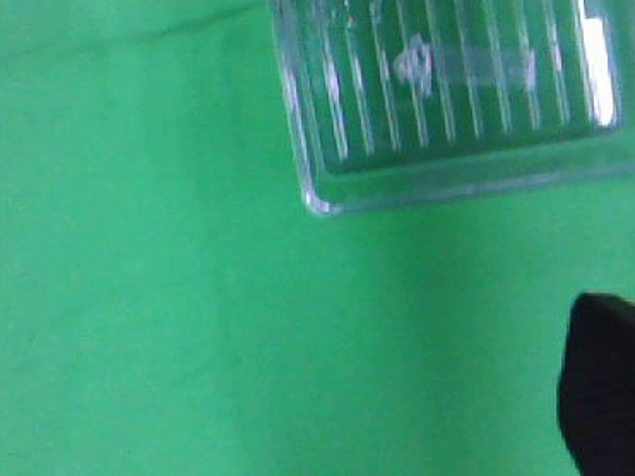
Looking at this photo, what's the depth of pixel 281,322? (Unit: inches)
About 14.4 in from the camera.
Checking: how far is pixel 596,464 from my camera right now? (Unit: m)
Maybe 0.122 m.
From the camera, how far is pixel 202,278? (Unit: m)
Close to 0.362 m.
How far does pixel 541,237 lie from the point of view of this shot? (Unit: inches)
It's about 14.1 in away.
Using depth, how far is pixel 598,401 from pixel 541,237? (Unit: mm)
I'd say 244 mm.
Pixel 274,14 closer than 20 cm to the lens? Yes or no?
No
